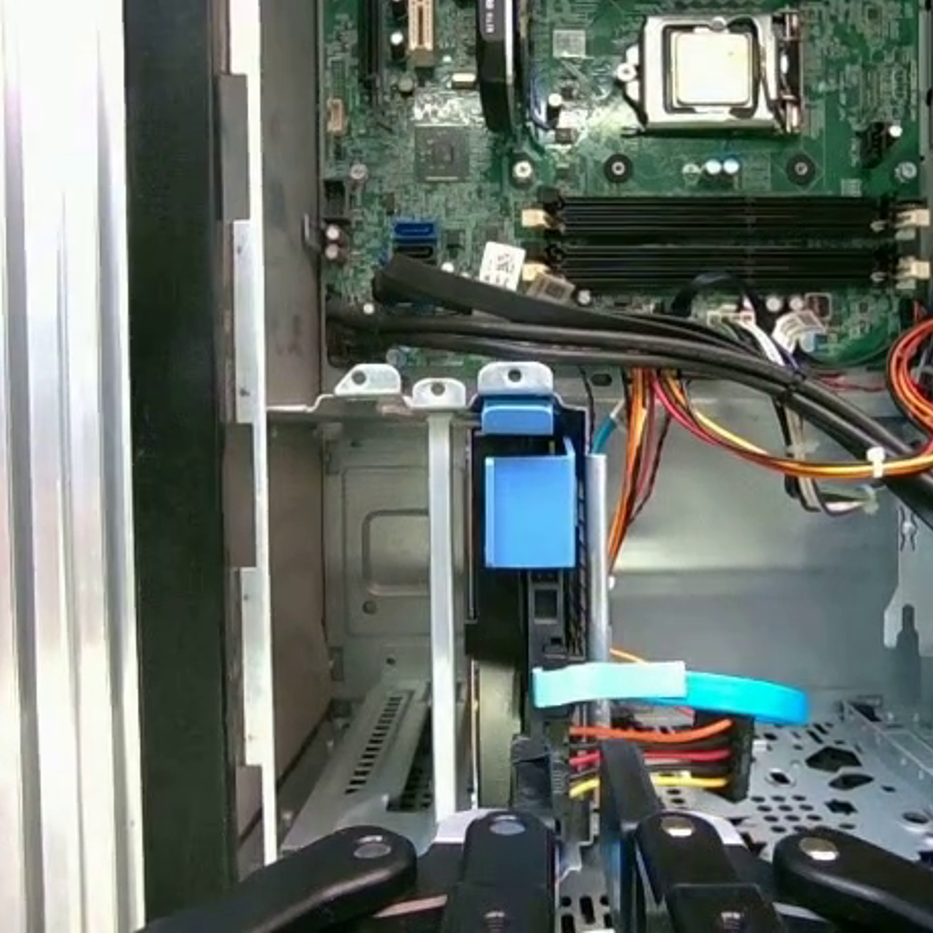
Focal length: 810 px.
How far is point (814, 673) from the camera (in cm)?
35.0
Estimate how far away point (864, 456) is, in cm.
25.8
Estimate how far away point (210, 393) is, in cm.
16.9
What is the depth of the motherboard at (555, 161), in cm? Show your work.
True size ≈ 24.4 cm
Edge pixels: (324, 161), (919, 161)
Size in pixels = 919 - 324 = 595 px
Distance from the camera = focal length · true size / size in pixels = 810 · 24.4 / 595 = 33.2 cm
